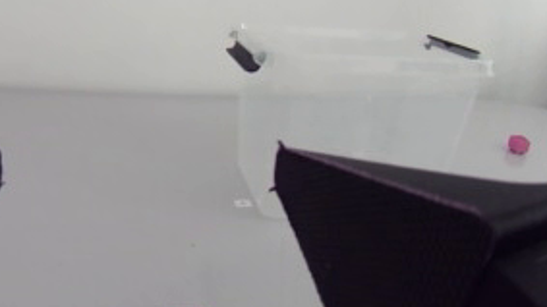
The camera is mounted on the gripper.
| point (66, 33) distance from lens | 69 centimetres |
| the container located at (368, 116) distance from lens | 42 centimetres |
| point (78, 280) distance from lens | 32 centimetres |
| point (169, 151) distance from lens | 58 centimetres |
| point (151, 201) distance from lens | 45 centimetres |
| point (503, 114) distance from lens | 91 centimetres |
